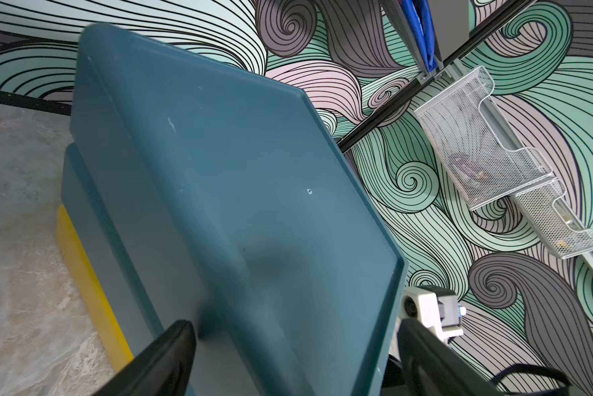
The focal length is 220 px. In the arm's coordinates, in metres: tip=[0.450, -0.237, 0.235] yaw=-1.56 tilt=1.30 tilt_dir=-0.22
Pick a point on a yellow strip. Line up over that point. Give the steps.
Yellow strip: pixel (117, 348)
Going straight down, the gripper lands at: (290, 330)
Gap right in the image ≈ -0.042 m
Gap up in the image ≈ 0.015 m, after correcting for the viewing angle (in raw pixels, the point is below the landing spot)
Image right, in the arm's axes = (cos(yaw), sin(yaw)) = (cos(-1.56), sin(-1.56)) = (0.011, -1.000)
Image up, in the arm's axes = (-sin(yaw), cos(yaw)) = (1.000, 0.011)
Move = gap right · image right + gap up · image up = -0.042 · (0.011, -1.000) + 0.015 · (1.000, 0.011) = (0.015, 0.042) m
New position = tip + move = (0.450, -0.237) + (0.015, 0.042) = (0.465, -0.195) m
Distance to move = √(0.015² + 0.042²) = 0.045 m
Lined up before moving (within 0.02 m)? 0.045 ≥ 0.02, so no
